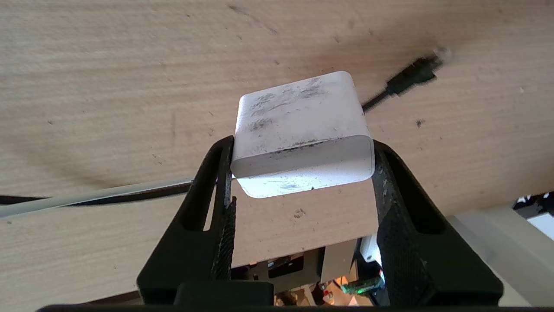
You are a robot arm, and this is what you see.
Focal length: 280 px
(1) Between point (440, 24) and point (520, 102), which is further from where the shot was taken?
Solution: Point (520, 102) sits farther back.
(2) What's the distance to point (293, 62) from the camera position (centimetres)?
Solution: 15.6 centimetres or so.
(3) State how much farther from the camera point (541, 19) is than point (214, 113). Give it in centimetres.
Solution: Just about 2.5 centimetres.
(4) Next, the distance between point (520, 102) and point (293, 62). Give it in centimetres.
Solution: Looks like 21.2 centimetres.
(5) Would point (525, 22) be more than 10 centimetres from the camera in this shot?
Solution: Yes
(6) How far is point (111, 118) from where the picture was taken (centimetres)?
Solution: It's about 14.9 centimetres away.
